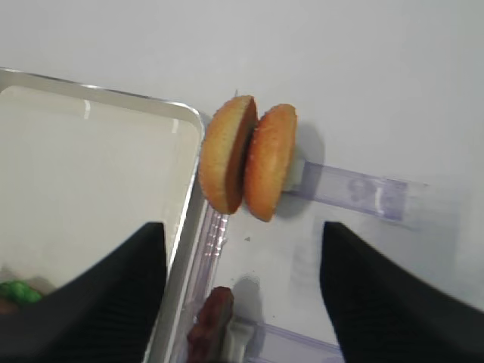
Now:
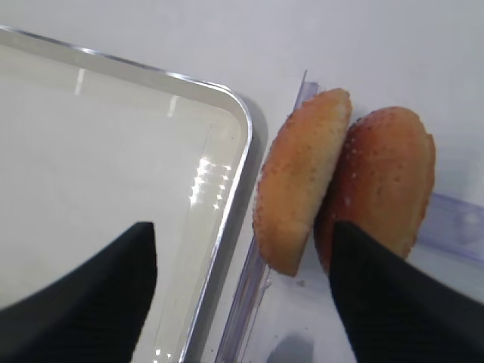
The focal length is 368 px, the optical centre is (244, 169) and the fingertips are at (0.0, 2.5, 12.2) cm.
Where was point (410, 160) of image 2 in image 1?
[282, 128]
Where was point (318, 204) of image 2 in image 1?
[228, 153]
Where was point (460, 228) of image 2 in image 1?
[353, 190]
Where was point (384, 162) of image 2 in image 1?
[268, 130]
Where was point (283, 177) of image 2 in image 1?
[209, 141]
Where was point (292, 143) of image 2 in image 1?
[214, 122]
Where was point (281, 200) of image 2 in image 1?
[208, 153]
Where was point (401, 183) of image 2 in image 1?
[276, 140]
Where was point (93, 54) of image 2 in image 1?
[96, 88]
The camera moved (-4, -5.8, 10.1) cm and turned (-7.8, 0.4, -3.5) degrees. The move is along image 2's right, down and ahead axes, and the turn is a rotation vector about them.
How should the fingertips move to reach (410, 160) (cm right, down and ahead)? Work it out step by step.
Same point in image 1: (282, 128)
Lens distortion: small
With the camera's turn undone = (282, 128) rotated by (7.8, -0.4, 3.5) degrees = (284, 79)
Shift in x = 284 − 410 = -126 px
Pixels from centre = 284 − 244 = 40 px
Depth = (focal length × move right − pixels from centre × move ahead) / shift = (368 × (-4) − 40 × 10.1) / (-126) = (-1472 − 404) / (-126) = -1876 / (-126) = 14.9 cm
Right of the camera = (x − centre x) × depth / focal length = (410 − 244) × 14.9 / 368 = 6.7 cm
Down from the camera = (y − centre y) × depth / focal length = (160 − 169) × 14.9 / 368 = -0.4 cm
From the fingertips = (right, down, depth) − fingertips = (6.7, -0.4, 14.9) − (0.0, 2.5, 12.2) = (6.7, -2.9, 2.7) cm
Between the fingers? no
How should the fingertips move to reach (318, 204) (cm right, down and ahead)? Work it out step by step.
Same point in image 1: (228, 153)
Lens distortion: small
With the camera's turn undone = (228, 153) rotated by (7.8, -0.4, 3.5) degrees = (228, 101)
Shift in y = 101 − 204 = -103 px
Pixels from centre = 101 − 169 = -68 px
Depth = (focal length × move down − pixels from centre × move ahead) / shift = (368 × (-5.8) − (-68) × 10.1) / (-103) = (-2134.4 − (-686.8)) / (-103) = -1447.6 / (-103) = 14.1 cm
Right of the camera = (x − centre x) × depth / focal length = (318 − 244) × 14.1 / 368 = 2.8 cm
Down from the camera = (y − centre y) × depth / focal length = (204 − 169) × 14.1 / 368 = 1.3 cm
From the fingertips = (right, down, depth) − fingertips = (2.8, 1.3, 14.1) − (0.0, 2.5, 12.2) = (2.8, -1.2, 1.9) cm
Between the fingers? no
